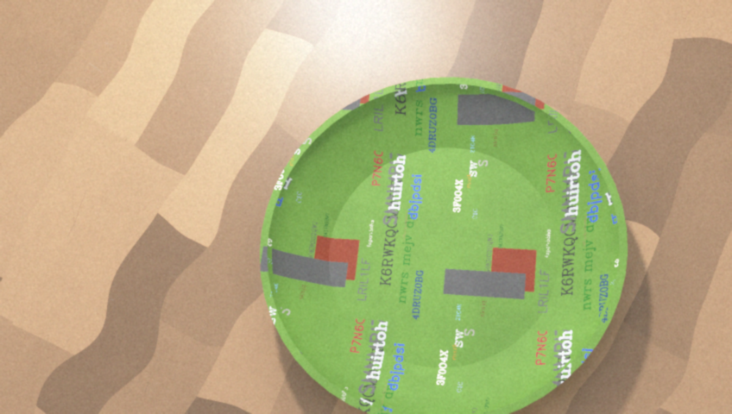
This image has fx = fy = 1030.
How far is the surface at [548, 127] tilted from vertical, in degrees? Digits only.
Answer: 47
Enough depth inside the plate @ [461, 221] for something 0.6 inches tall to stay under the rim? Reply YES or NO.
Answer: YES
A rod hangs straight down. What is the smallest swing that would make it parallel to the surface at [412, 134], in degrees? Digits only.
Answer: 61
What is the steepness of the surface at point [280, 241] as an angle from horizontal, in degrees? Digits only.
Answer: 41
